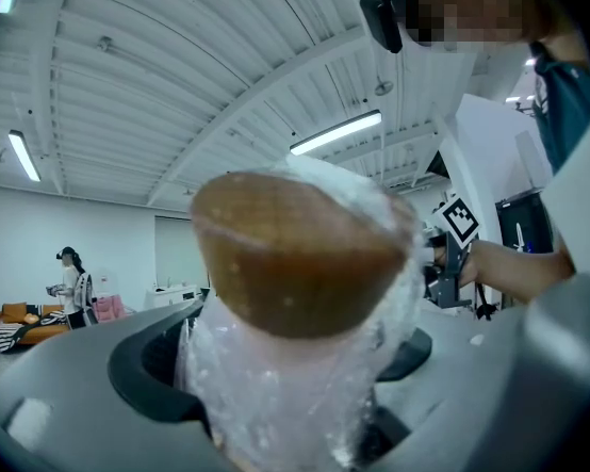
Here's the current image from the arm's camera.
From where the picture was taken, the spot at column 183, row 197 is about 10.9 feet away.
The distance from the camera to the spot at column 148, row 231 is 9.6 feet.
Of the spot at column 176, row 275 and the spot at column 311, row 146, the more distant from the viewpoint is the spot at column 176, row 275.
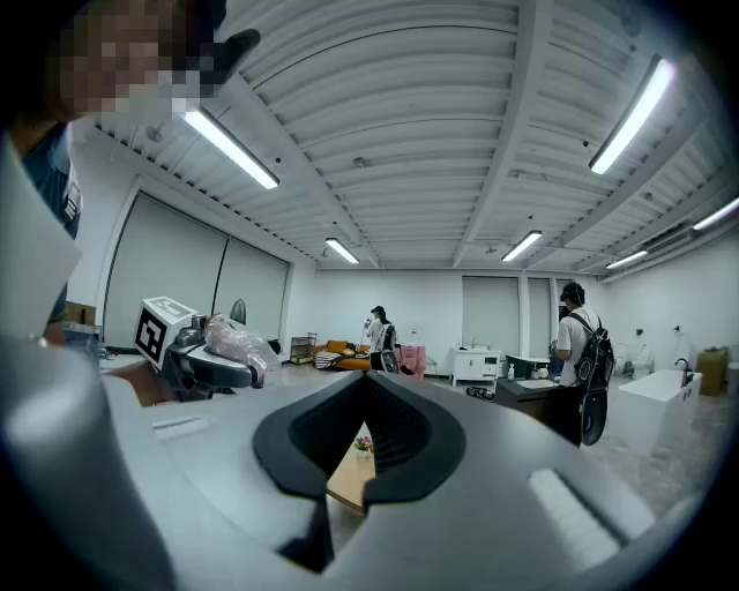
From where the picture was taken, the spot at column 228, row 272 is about 9.2 feet away.
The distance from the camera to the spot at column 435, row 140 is 4.1 feet.
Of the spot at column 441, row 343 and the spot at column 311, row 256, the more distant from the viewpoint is the spot at column 311, row 256.
